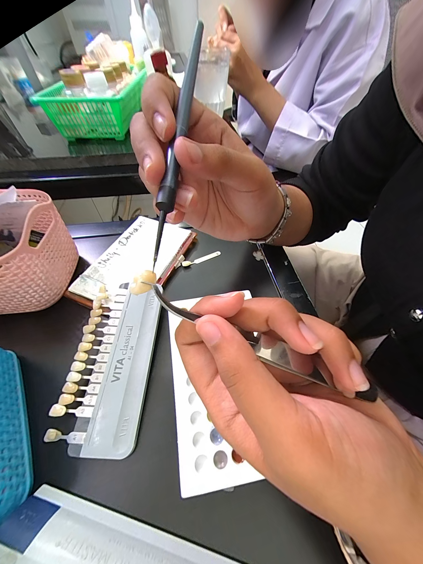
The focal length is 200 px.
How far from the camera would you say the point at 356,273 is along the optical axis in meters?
0.385

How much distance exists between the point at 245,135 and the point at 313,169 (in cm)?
43.4

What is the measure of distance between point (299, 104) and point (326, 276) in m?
0.405

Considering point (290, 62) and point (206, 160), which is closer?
point (206, 160)

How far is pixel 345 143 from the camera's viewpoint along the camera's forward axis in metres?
0.233

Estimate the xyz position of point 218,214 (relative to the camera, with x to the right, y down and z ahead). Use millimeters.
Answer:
(6, -54, 164)

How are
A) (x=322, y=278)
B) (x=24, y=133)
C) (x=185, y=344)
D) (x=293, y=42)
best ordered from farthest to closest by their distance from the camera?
(x=24, y=133)
(x=293, y=42)
(x=322, y=278)
(x=185, y=344)

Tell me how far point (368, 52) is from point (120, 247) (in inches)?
22.09

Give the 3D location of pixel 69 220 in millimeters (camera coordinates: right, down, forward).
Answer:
(-248, -107, 357)

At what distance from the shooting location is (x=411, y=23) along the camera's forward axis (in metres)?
0.158

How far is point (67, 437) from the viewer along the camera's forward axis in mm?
157

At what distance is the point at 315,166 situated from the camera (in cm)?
28.2

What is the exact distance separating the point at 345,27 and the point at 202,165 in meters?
0.538

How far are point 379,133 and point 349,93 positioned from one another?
32.3 cm

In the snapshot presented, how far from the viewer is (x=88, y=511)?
0.436 feet

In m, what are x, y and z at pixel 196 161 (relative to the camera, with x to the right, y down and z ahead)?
(-0.007, -0.059, 0.101)

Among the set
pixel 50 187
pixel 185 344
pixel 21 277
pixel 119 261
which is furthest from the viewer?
pixel 50 187

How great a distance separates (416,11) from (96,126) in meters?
0.387

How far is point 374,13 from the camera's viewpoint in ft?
1.172

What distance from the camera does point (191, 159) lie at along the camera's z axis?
99 millimetres

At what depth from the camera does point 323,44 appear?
0.398 m

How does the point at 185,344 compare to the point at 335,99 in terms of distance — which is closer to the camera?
the point at 185,344

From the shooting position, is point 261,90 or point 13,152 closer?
point 261,90
